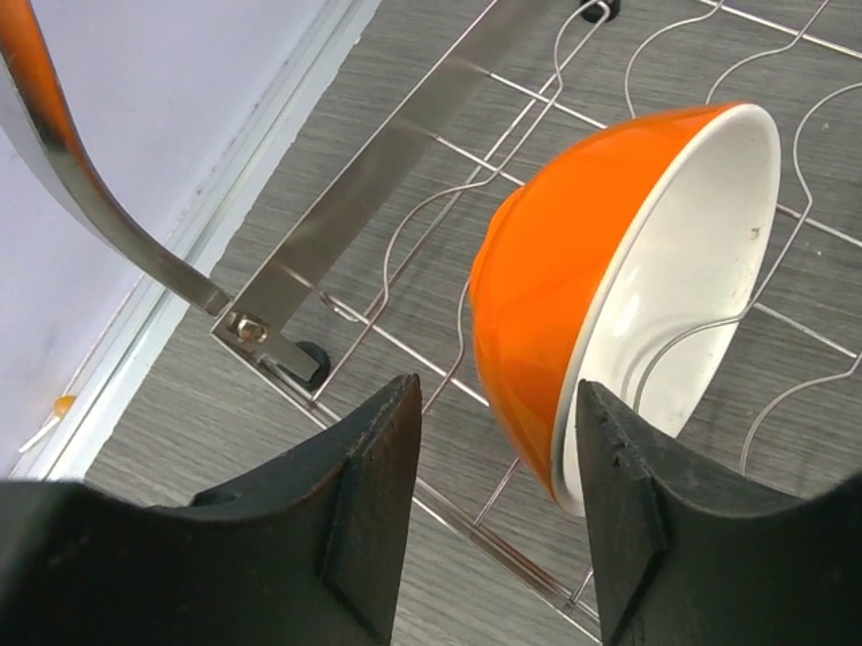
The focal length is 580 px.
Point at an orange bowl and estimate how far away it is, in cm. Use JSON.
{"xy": [618, 259], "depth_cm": 11.5}
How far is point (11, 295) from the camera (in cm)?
29.6
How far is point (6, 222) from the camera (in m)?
0.282
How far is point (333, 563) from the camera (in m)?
0.075
